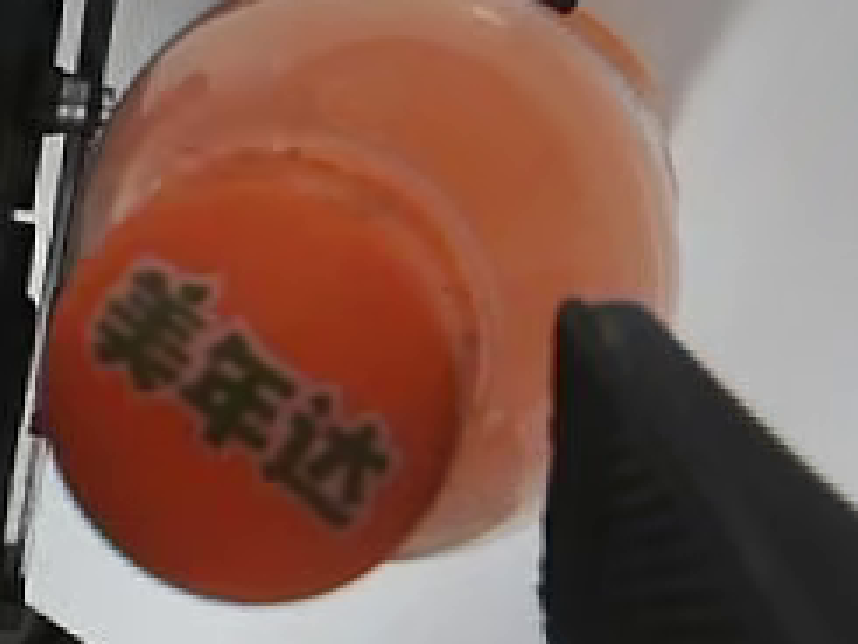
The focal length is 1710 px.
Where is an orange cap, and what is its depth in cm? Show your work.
Location: (260, 348)
Endpoints: (208, 594), (304, 163)
Size in the image = √((304 − 208)² + (594 − 163)²) = 442 px
True size ≈ 2.9 cm
Distance = focal length × true size ÷ size in the image = 1710 × 2.9 ÷ 442 = 11.2 cm
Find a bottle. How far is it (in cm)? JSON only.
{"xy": [355, 190], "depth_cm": 11.7}
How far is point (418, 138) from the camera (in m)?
0.15
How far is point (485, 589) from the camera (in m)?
0.35
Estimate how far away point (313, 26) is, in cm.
16.5
